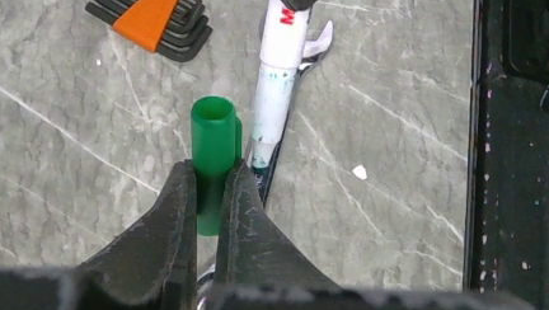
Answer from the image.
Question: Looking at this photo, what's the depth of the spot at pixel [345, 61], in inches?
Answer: 14.7

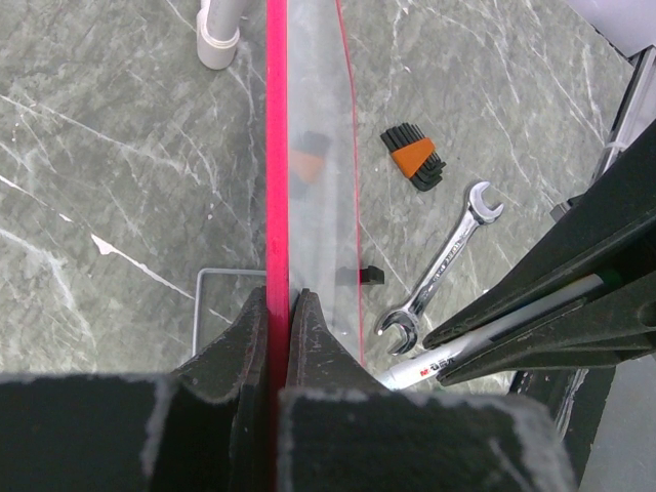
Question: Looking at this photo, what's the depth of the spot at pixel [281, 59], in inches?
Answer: 5.4

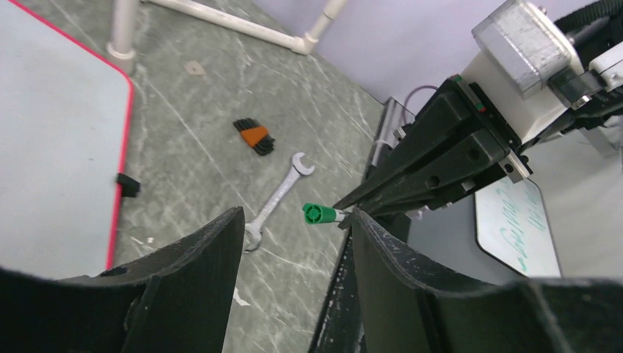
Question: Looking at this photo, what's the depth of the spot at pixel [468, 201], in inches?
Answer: 32.2

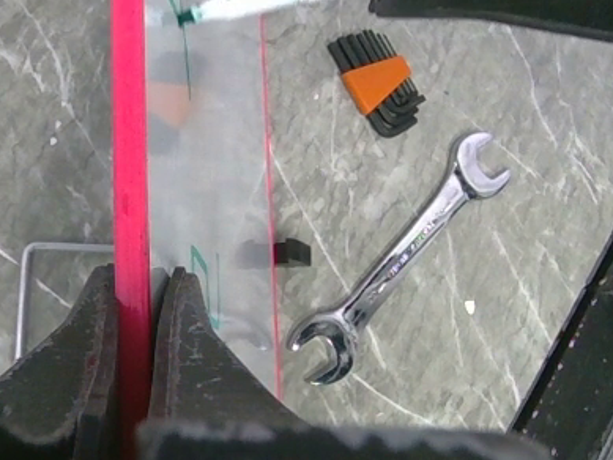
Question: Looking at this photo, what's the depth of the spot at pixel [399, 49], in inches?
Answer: 19.8

